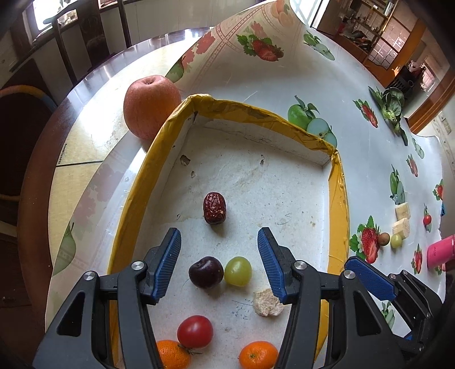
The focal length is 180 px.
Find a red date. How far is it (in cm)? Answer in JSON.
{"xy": [213, 201], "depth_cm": 15.3}
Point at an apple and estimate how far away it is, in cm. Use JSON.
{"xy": [152, 98], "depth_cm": 14.7}
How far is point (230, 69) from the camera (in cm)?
22.9
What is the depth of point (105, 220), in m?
0.151
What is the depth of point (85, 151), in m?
0.209
